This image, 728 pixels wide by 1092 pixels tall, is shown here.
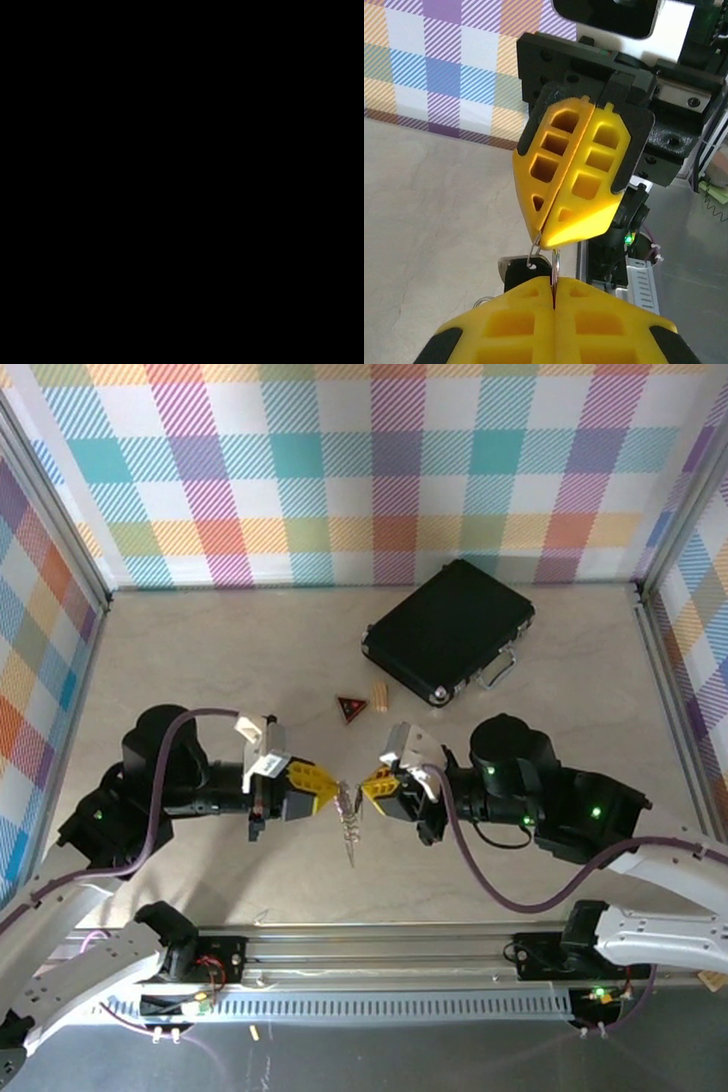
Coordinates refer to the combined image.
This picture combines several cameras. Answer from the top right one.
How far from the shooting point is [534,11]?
0.646m

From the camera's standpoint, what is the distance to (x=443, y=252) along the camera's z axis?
486 millimetres

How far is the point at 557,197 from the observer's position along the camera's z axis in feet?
0.397

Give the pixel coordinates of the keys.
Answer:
(515,268)

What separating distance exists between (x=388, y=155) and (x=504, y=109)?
0.303m

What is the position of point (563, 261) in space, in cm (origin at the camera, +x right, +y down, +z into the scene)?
(3.1, 13.8, 51.7)

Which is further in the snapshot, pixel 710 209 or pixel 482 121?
pixel 482 121

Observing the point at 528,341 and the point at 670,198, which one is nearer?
the point at 528,341

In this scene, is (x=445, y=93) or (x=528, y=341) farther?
(x=445, y=93)

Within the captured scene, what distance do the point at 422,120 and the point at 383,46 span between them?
198mm

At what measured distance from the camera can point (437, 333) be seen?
6.3 cm

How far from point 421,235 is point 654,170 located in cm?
43.9

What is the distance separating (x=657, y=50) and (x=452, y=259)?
43.5 cm

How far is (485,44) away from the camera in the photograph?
2.293ft

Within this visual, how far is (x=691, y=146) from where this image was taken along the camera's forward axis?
6.14 inches

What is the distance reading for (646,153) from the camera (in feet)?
0.543

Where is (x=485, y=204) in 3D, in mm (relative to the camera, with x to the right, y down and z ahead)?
(-119, 44, 593)

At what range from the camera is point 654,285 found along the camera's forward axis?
20.00 inches
